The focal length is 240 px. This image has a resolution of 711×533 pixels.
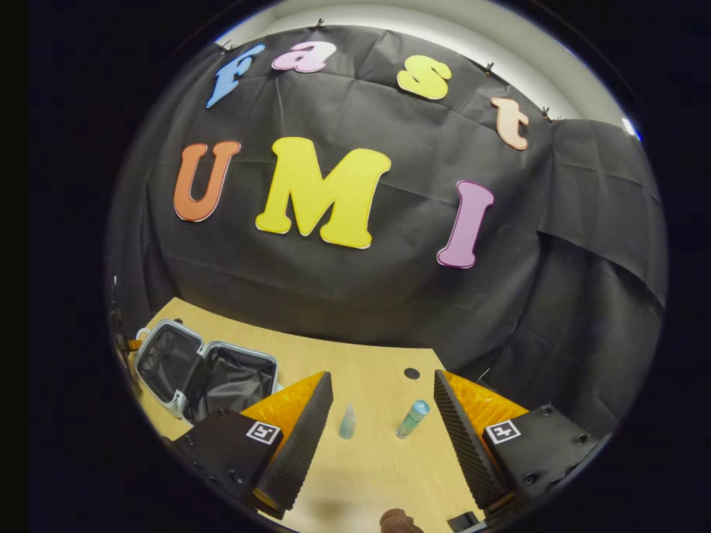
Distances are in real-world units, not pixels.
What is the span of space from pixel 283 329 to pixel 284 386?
0.275 m

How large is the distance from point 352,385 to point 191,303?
70.5 centimetres

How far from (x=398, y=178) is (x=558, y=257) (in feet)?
2.441

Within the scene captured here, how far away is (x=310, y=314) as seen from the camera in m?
0.760

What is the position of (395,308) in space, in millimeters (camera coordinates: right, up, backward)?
(132, -161, -767)

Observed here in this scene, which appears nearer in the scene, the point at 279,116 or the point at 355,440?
the point at 355,440

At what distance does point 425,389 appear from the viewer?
0.599 metres

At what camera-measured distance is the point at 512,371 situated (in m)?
0.768

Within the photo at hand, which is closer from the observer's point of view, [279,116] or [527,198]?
[279,116]

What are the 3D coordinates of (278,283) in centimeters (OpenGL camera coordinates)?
(-25.2, -6.0, -72.4)

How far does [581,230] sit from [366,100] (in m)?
0.947

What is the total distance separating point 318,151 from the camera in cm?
61.4

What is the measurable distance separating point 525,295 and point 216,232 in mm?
1227

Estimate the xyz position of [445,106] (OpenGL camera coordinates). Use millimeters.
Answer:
(282, 634, -581)

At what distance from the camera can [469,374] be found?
89.2 cm

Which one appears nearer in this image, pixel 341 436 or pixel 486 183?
pixel 341 436

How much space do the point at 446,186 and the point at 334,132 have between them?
15.64 inches

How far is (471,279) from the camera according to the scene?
0.755 m

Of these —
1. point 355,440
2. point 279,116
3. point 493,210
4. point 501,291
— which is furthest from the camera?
point 501,291

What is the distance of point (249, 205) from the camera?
26.26 inches

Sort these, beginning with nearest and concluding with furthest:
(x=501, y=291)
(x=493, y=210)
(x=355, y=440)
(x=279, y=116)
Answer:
(x=355, y=440) → (x=279, y=116) → (x=493, y=210) → (x=501, y=291)

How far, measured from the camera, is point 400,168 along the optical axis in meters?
0.636

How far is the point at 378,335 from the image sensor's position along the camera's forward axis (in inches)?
31.35
